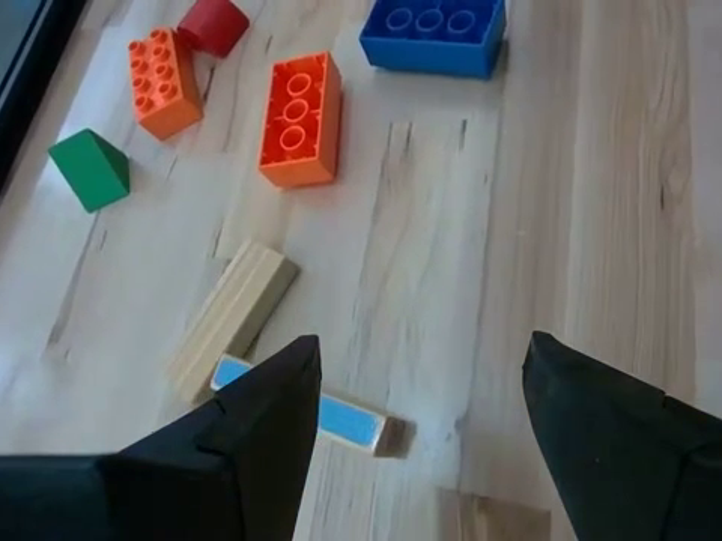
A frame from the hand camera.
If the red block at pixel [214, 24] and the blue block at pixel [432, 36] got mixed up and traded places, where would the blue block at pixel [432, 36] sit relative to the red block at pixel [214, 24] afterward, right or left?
left

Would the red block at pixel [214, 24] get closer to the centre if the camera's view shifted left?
yes

